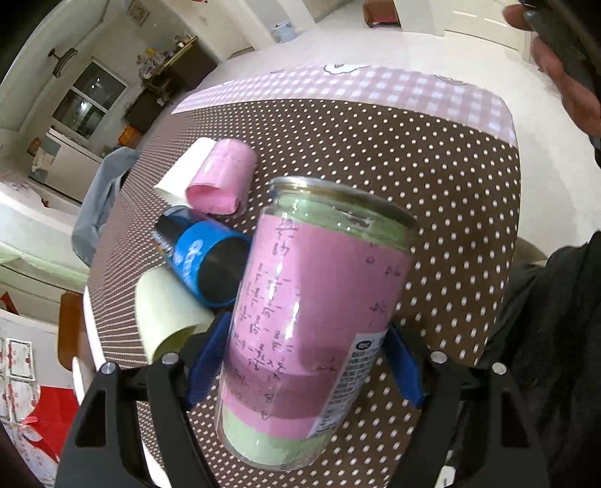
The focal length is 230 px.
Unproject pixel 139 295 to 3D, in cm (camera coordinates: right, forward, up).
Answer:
(-16.0, 18.5, -4.4)

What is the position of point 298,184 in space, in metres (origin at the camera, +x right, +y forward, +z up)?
(-0.001, 0.073, 0.022)

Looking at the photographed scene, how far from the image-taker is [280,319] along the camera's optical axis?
74mm

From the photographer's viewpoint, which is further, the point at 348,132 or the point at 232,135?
the point at 232,135

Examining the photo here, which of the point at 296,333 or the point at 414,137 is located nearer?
the point at 296,333

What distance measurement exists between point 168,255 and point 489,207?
27.4 cm

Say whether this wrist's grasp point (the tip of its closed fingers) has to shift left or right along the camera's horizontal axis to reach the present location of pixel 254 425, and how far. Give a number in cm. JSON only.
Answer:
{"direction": "left", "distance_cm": 2.1}

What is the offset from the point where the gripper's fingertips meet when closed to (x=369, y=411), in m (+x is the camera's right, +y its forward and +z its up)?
(0.049, 0.002, -0.081)

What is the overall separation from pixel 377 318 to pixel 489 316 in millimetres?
112

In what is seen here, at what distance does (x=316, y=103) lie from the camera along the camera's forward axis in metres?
0.247

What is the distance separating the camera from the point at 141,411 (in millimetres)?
234

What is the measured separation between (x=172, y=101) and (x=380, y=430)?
4708 mm

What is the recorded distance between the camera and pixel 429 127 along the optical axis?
0.567 feet

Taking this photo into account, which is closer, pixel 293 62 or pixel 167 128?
pixel 167 128

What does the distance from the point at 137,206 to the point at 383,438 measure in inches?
21.94

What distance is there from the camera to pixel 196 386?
0.064 metres

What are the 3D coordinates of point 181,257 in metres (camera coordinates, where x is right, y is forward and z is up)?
(-0.097, 0.170, -0.005)

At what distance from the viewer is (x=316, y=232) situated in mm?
70

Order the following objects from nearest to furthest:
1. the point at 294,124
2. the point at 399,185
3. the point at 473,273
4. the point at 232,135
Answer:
the point at 473,273 < the point at 399,185 < the point at 294,124 < the point at 232,135

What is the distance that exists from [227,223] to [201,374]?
0.196 m

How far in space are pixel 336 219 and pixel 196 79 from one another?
398.6cm

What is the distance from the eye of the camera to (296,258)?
72 mm

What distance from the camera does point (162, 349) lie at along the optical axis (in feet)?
0.483

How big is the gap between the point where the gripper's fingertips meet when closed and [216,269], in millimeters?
81

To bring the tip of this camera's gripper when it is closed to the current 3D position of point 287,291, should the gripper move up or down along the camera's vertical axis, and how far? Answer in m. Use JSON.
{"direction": "up", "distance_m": 0.022}

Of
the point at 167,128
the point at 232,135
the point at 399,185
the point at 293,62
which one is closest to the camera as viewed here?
the point at 399,185

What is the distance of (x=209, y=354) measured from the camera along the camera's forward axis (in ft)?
0.257
